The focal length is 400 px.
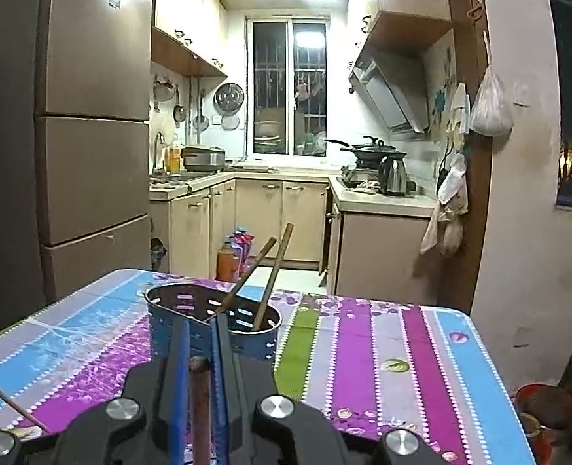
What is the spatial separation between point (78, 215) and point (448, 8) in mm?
1777

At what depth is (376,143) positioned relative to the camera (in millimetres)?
2491

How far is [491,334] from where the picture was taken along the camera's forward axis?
154.9 centimetres

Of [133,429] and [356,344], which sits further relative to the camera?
[356,344]

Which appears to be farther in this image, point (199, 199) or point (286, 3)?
point (286, 3)

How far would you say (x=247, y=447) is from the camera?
7.2cm

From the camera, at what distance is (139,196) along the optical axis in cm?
136.9

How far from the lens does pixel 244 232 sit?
3.286m

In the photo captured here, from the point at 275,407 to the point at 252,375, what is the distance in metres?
0.016

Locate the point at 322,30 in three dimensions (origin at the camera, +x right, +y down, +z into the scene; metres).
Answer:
(0.425, -1.888, 3.464)

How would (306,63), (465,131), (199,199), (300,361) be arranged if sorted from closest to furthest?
(300,361)
(465,131)
(199,199)
(306,63)

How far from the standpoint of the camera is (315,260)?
3343 mm

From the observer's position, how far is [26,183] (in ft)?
2.945

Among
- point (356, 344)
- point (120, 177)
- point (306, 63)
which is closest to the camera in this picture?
point (356, 344)

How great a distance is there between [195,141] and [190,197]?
1.560m

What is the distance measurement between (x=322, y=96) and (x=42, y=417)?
3.631 metres

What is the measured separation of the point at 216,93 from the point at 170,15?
4.894 feet

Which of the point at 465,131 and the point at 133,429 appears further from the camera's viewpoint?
the point at 465,131

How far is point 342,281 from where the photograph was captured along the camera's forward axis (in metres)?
1.868

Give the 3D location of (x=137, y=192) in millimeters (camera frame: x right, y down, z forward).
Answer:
(-522, -142, 1344)

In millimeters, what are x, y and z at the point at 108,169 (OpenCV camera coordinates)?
(-545, -201, 1154)

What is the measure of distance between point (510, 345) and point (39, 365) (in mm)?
1779

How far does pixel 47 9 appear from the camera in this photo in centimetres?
79.0
